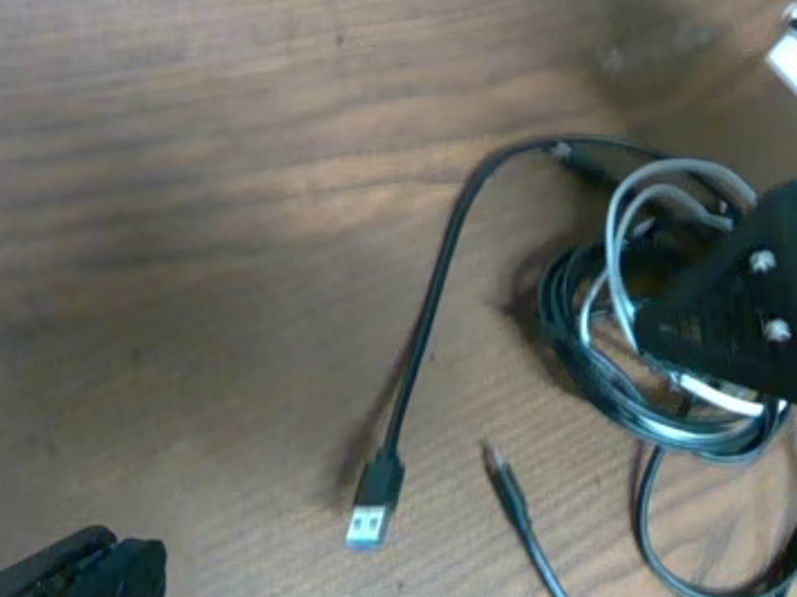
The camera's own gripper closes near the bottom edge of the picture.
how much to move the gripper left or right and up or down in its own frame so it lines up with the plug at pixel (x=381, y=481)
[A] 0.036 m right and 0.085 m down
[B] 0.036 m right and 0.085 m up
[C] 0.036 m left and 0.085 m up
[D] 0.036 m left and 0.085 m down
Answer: D
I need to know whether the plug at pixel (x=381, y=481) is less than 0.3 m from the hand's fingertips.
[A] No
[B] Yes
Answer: B
